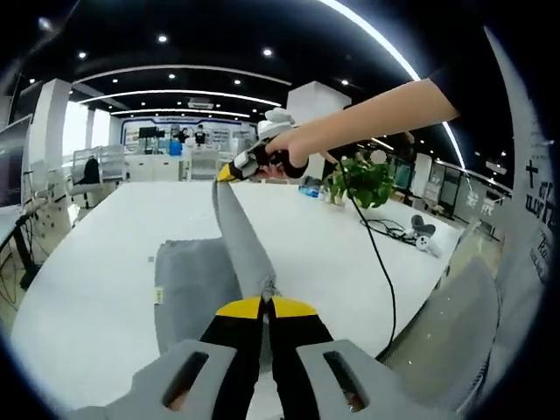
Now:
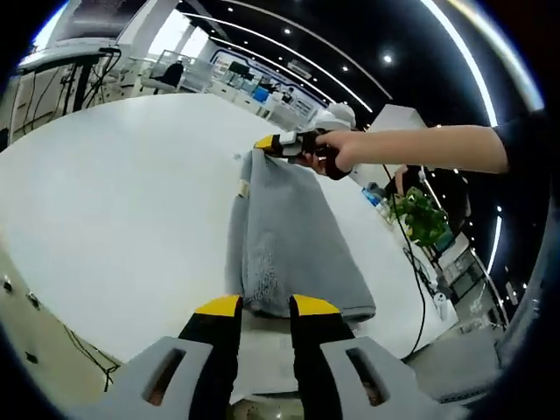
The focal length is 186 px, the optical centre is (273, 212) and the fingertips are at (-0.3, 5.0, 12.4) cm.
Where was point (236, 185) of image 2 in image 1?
[153, 294]
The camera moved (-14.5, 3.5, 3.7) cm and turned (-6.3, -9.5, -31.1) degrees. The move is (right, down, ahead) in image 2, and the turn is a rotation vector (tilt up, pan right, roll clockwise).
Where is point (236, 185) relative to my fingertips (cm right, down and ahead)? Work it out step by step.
Match in image 1: (153, 294)
Lens distortion: too large to triangulate
Depth ≈ 26.5 cm
Right of the camera ≈ -5.3 cm
Down from the camera ≈ -4.0 cm
Offset = (right, down, depth) − fingertips = (-5.3, -4.0, 26.5) − (-0.3, 5.0, 12.4) = (-5.0, -9.0, 14.1) cm
Would the fingertips close on that exact spot? no
